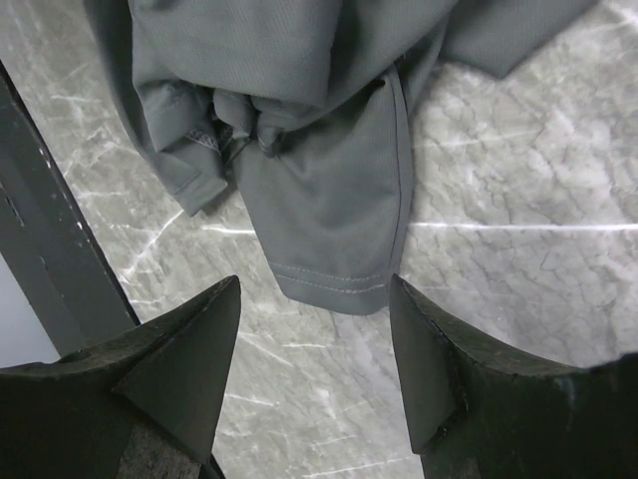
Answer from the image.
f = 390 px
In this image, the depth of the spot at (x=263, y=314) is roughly 256 mm.
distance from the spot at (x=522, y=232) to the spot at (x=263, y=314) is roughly 161 mm
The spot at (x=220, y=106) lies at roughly 176 mm from the camera.
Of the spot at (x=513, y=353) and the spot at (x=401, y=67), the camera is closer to the spot at (x=513, y=353).
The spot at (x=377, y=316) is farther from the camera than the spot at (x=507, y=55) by 59 mm.
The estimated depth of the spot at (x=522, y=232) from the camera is 181 mm.
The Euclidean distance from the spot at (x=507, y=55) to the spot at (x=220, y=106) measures 127 mm.
